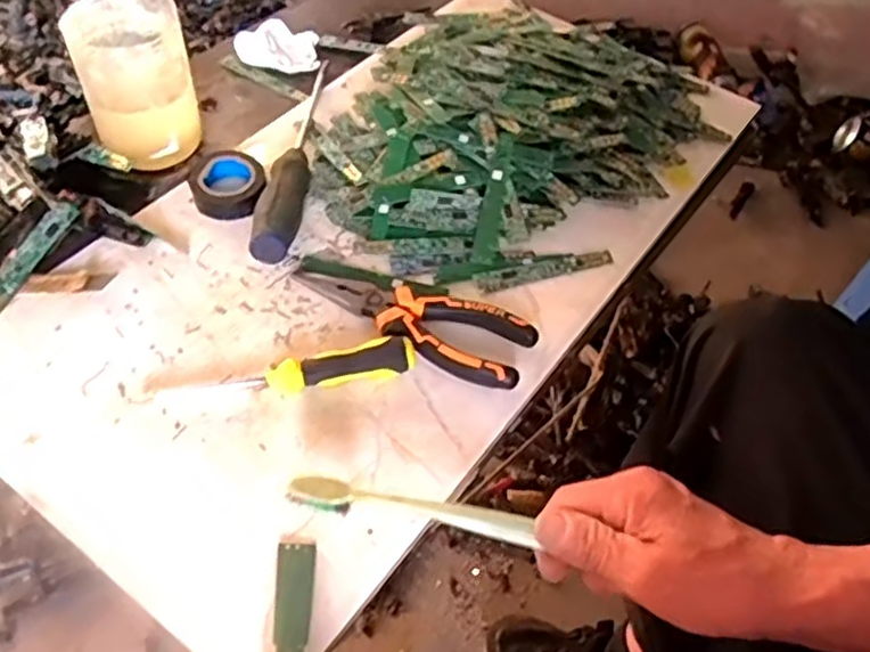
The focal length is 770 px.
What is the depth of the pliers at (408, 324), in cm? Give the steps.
Edge pixels: (294, 276), (517, 371)
Physical span parallel to the image plane ≈ 15.5 cm
Span in pixels = √((517 - 294)² + (371 - 276)²) = 242 px
Distance = focal length × physical span / span in pixels = 770 × 15.5 / 242 = 49.3 cm
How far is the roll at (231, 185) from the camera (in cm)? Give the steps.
Edge pixels: (187, 182), (266, 182)
Physical span parallel to the image plane ≈ 5.6 cm
Span in pixels = 266 - 187 = 79 px
Distance = focal length × physical span / span in pixels = 770 × 5.6 / 79 = 54.6 cm
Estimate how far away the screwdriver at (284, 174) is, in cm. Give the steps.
Edge pixels: (327, 60), (259, 262)
Physical span parallel to the image plane ≈ 15.7 cm
Span in pixels = √((327 - 259)² + (262 - 60)²) = 213 px
Distance = focal length × physical span / span in pixels = 770 × 15.7 / 213 = 56.8 cm
